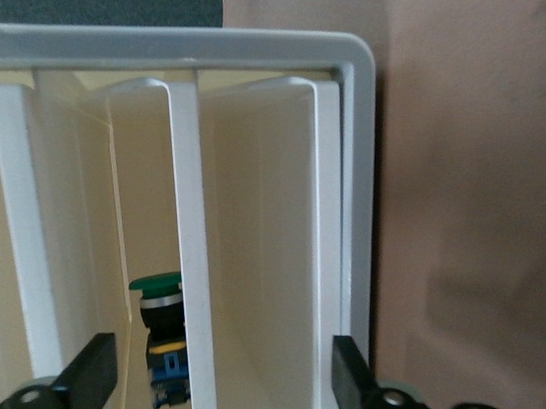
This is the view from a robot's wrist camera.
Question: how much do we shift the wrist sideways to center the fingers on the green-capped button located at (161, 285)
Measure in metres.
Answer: Approximately 0.04 metres left.

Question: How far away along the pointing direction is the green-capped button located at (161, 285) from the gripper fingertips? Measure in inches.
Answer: About 3 inches along the axis.

